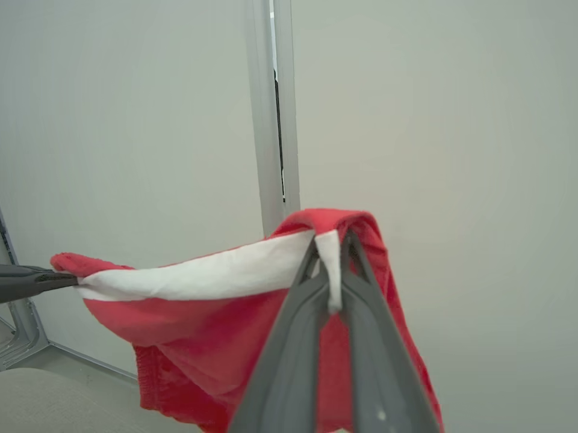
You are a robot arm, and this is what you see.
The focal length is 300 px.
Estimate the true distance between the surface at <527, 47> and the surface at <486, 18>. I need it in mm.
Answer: They're about 59 millimetres apart.
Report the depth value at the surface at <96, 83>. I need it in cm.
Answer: It's about 64.7 centimetres away.
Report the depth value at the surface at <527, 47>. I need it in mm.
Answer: The depth is 308 millimetres.
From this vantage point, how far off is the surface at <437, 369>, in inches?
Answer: 18.3 inches.
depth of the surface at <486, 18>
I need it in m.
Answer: Depth: 0.320 metres.
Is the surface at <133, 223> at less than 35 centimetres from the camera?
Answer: No
